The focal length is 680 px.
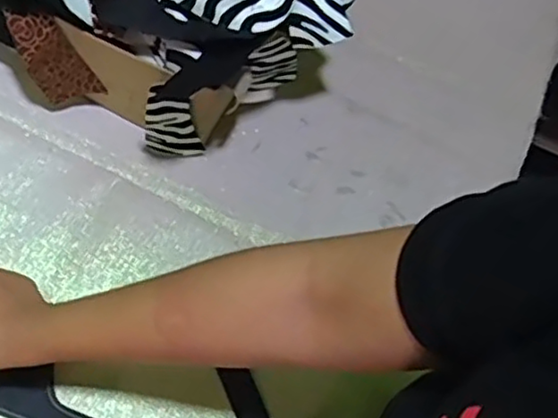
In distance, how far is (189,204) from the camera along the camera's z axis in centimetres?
62.4

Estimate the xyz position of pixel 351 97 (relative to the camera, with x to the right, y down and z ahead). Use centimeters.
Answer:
(7.1, -11.3, 71.1)

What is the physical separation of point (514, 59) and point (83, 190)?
47.3cm

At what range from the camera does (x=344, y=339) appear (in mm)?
363

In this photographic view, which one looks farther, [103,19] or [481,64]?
[481,64]

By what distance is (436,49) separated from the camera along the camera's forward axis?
75.9cm

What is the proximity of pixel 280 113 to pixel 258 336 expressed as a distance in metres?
0.340

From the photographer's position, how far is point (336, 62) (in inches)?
28.44

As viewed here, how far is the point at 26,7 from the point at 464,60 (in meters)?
0.458

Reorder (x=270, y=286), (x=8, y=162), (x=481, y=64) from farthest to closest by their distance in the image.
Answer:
(x=481, y=64)
(x=8, y=162)
(x=270, y=286)

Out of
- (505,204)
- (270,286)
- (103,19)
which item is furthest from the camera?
(103,19)

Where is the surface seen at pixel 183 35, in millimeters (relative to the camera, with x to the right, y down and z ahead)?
(-76, -140, 540)

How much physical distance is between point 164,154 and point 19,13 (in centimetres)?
18.3

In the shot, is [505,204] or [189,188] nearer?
[505,204]

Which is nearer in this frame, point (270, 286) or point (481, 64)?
point (270, 286)

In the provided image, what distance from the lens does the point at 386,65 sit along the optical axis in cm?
73.7

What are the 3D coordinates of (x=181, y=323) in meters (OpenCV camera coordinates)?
(-0.058, 0.067, 0.402)

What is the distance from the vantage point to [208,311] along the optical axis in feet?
1.295

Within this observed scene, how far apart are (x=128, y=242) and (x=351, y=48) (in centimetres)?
31.8

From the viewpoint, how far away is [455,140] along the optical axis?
0.712 meters

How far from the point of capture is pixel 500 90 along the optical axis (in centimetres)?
74.6

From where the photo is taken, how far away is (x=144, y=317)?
16.30 inches

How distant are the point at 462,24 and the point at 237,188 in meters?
0.323
